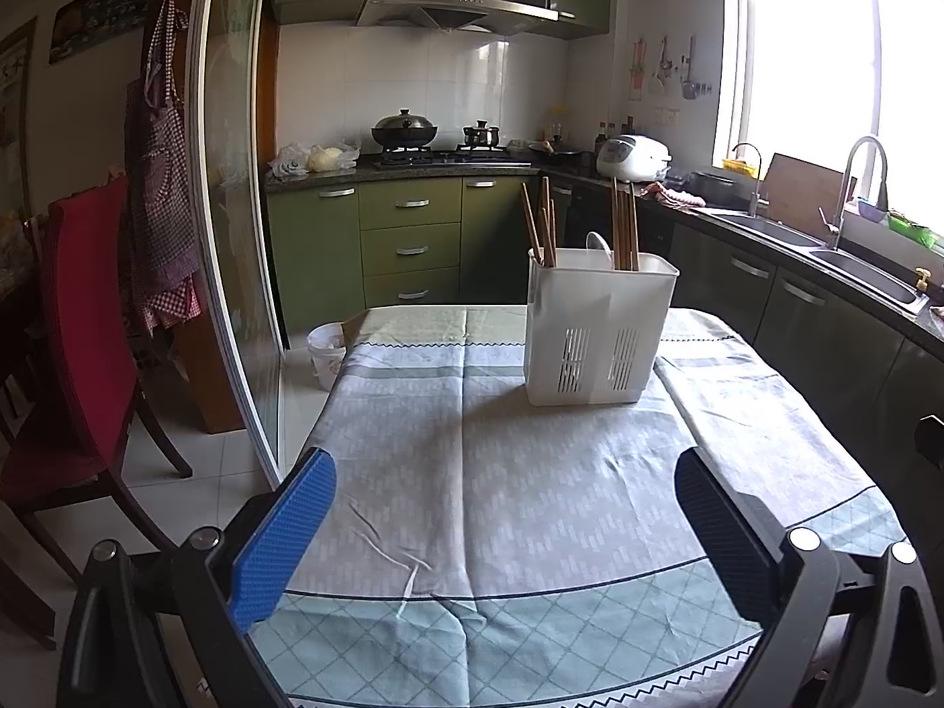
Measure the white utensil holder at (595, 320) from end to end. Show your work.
Actual size ~ 16.4 cm
Opposite edges: (596, 403), (604, 250)
Size in pixels = sqrt((604 - 596)**2 + (403 - 250)**2) = 153 px
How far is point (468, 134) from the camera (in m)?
1.912
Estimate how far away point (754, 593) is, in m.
0.061
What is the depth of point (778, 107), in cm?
127.8
